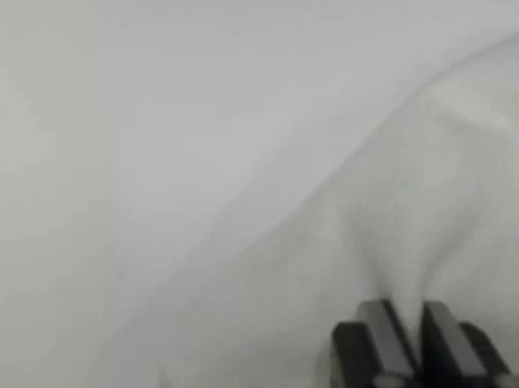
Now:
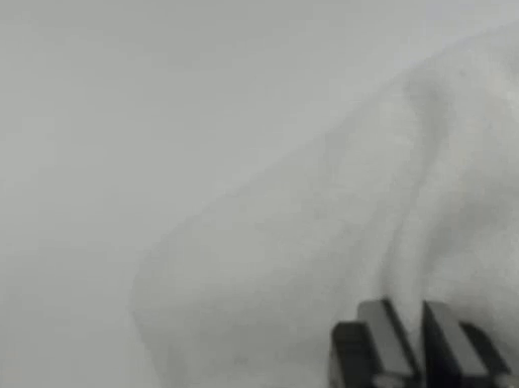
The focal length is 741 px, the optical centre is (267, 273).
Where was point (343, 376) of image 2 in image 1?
on the gripper
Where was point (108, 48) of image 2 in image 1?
out of view
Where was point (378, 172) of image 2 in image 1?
out of view
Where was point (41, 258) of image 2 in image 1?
out of view
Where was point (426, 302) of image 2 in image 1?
moved
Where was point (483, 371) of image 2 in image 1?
on the gripper
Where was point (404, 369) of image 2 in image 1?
on the gripper
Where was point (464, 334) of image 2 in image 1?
on the gripper
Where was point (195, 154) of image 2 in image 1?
out of view
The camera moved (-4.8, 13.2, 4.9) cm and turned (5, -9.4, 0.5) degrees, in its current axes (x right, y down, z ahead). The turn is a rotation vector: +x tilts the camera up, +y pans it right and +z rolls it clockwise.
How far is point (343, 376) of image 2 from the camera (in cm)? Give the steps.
In image 1: it moves with the camera, so can't triangulate
Estimated depth ≈ 14.4 cm
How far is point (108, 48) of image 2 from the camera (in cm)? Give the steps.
In image 1: out of view, so can't triangulate
Estimated depth ≈ 24.6 cm
